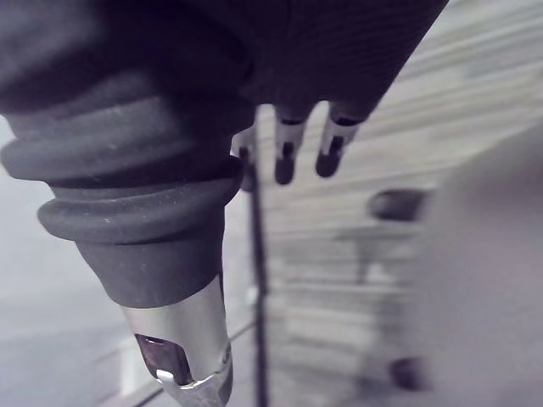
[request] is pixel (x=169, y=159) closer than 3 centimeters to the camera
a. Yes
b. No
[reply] b. No
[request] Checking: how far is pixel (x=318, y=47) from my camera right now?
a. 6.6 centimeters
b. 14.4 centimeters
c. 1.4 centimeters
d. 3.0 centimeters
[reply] a. 6.6 centimeters
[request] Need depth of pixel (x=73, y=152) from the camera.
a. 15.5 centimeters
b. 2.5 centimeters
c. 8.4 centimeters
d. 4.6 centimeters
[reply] d. 4.6 centimeters
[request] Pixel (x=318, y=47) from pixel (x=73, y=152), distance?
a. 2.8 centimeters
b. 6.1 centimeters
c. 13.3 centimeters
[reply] b. 6.1 centimeters
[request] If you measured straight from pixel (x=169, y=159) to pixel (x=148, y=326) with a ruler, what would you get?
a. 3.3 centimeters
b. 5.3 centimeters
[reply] b. 5.3 centimeters
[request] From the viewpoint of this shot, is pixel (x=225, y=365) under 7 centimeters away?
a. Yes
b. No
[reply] b. No
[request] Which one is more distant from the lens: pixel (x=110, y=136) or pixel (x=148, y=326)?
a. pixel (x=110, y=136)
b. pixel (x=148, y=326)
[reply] b. pixel (x=148, y=326)
